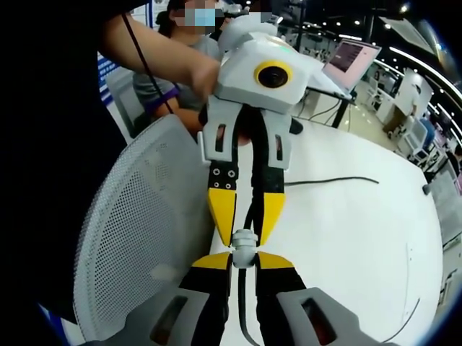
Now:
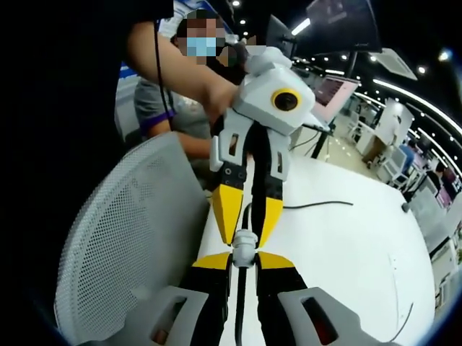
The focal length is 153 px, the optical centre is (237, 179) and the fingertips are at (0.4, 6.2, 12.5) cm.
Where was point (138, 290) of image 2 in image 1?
[160, 270]
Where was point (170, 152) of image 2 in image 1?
[174, 136]
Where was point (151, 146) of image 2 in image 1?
[152, 133]
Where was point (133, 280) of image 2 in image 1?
[153, 261]
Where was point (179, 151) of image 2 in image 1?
[184, 133]
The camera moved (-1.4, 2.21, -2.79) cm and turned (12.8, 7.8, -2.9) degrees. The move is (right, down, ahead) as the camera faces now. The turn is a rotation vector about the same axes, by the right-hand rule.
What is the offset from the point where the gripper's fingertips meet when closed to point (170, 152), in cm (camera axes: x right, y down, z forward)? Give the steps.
In image 1: (174, 136)
Lens distortion: small
With the camera's turn undone = (174, 136) rotated by (-12.8, -7.8, 2.9) degrees = (153, 166)
Shift in x = 153 - 170 = -17 px
Pixels from centre = 153 - 237 = -84 px
Depth = (focal length · move right - pixels from centre · move ahead) / shift = (153 · (-1.4) - (-84) · (-2.79)) / (-17) = (-214.2 - 234.36) / (-17) = -448.56 / (-17) = 26.4 cm
Right of the camera ≈ -12.5 cm
Down from the camera ≈ -5.0 cm
Offset = (right, down, depth) - fingertips = (-12.5, -5.0, 26.4) - (0.4, 6.2, 12.5) = (-12.9, -11.2, 13.9) cm
Would the fingertips close on that exact spot? no
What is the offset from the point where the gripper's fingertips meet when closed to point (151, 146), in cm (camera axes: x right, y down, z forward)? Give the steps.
In image 1: (152, 133)
Lens distortion: large, but it has little effect on this depth
With the camera's turn undone = (152, 133) rotated by (-12.8, -7.8, 2.9) degrees = (129, 161)
Shift in x = 129 - 151 = -22 px
Pixels from centre = 129 - 237 = -108 px
Depth = (focal length · move right - pixels from centre · move ahead) / shift = (153 · (-1.4) - (-108) · (-2.79)) / (-22) = (-214.2 - 301.32) / (-22) = -515.52 / (-22) = 23.4 cm
Right of the camera ≈ -15.2 cm
Down from the camera ≈ -5.7 cm
Offset = (right, down, depth) - fingertips = (-15.2, -5.7, 23.4) - (0.4, 6.2, 12.5) = (-15.6, -11.9, 10.9) cm
Would the fingertips close on that exact spot? no
